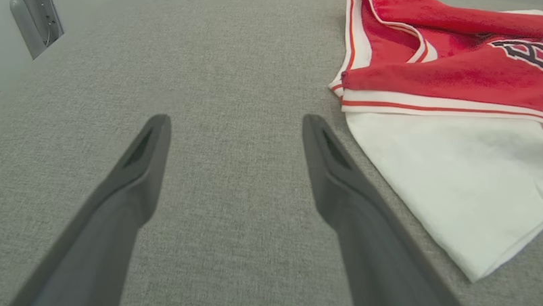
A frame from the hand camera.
<question>Guess how far point 461,242 is from the lens.
A: 26.1 inches
B: 14.4 inches
C: 7.9 inches
D: 4.4 inches</question>
<answer>C: 7.9 inches</answer>
<question>For the log: distance between point 186,247 and the white sleeve at 476,186?
A: 7.0 inches
B: 14.7 inches</question>
<answer>A: 7.0 inches</answer>
<question>Distance from camera to the white sleeve at 476,186: does it exceed 20 inches?
A: Yes
B: No</question>
<answer>B: No</answer>
<question>Please report the distance between the lens and point 517,106.
A: 5.5 inches
B: 9.7 inches</question>
<answer>B: 9.7 inches</answer>
<question>I need to know if point 241,70 is closer than 23 inches to the camera.
A: No
B: Yes</question>
<answer>B: Yes</answer>
<question>How far away from the viewer does point 186,247 sit?
A: 0.8 inches
B: 7.5 inches
C: 1.6 inches
D: 3.5 inches</question>
<answer>B: 7.5 inches</answer>
